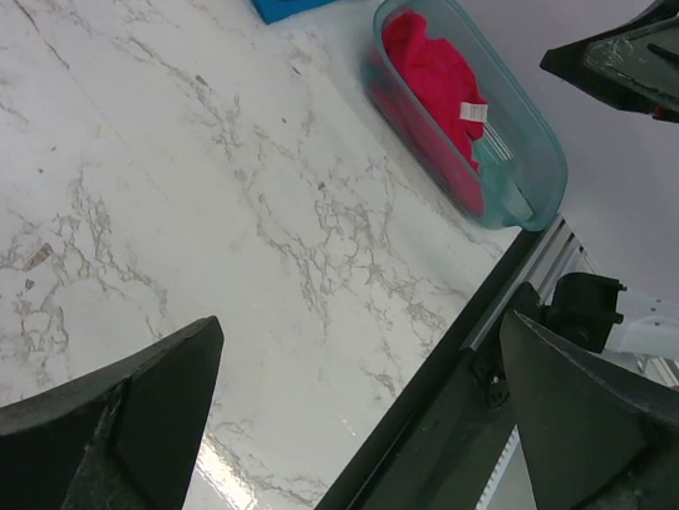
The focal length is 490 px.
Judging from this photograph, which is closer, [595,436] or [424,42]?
[595,436]

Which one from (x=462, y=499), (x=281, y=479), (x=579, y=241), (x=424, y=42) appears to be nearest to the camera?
(x=281, y=479)

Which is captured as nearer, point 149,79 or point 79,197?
point 79,197

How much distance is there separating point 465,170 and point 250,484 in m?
0.45

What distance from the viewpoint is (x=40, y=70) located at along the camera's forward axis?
42.0 centimetres

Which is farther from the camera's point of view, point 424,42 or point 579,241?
point 579,241

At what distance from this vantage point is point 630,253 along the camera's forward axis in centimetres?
81.3

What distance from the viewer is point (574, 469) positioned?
0.313ft

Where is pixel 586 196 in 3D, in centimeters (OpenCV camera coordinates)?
(41.7, -9.9, 80.9)

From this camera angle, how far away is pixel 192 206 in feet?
1.50

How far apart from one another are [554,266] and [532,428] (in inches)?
28.55

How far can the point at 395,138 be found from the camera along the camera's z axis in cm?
65.6

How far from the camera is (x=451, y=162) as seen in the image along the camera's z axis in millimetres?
643

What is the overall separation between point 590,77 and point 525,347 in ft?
1.10

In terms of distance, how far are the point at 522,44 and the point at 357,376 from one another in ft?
1.89

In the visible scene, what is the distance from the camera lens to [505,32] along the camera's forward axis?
752 millimetres

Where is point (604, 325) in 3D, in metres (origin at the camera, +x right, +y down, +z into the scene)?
(0.292, 0.078, 0.525)

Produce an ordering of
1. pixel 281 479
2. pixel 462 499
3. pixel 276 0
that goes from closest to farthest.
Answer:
pixel 281 479 → pixel 462 499 → pixel 276 0

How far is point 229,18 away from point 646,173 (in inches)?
25.16

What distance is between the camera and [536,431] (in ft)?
0.39

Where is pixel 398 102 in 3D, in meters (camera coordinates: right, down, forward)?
(0.076, -0.195, 0.631)

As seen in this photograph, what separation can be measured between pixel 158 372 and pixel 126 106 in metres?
0.41

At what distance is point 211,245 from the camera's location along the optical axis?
1.489ft
